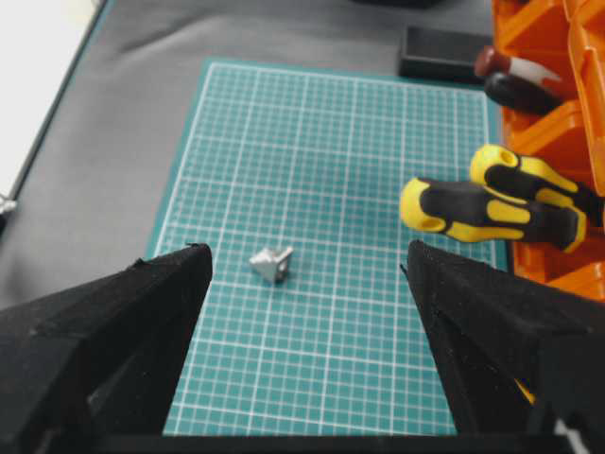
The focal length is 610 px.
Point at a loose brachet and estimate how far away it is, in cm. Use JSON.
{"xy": [271, 263], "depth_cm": 45.7}
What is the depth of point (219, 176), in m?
0.53
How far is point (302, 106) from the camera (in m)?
0.57
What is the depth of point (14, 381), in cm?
7.9
